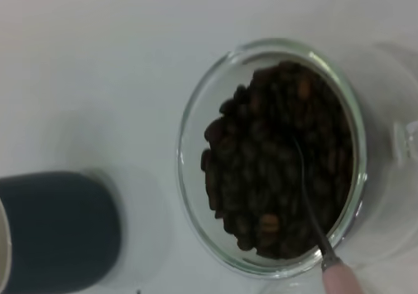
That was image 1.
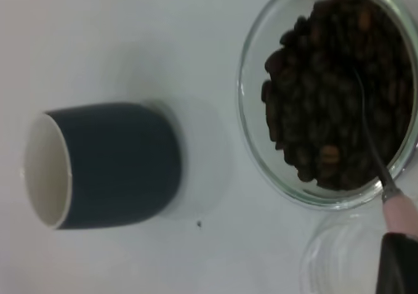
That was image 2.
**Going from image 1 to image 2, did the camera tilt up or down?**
down

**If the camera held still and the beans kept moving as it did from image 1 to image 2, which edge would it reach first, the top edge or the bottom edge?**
the top edge

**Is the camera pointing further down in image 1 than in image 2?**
no

